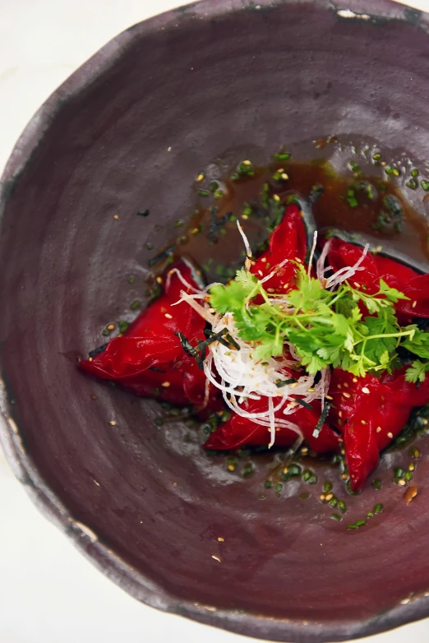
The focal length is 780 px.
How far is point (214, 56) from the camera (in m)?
0.272
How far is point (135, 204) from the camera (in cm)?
29.4
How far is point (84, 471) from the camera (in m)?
0.266
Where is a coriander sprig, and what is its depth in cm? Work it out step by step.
Pixel: (323, 324)
Opposite edges: (211, 299), (428, 349)
Apparent size = sqrt((428 - 211)^2 + (349 - 299)^2) = 223 px
True size: about 7.5 cm
Depth = focal length * true size / apparent size = 780 * 7.5 / 223 = 26.2 cm
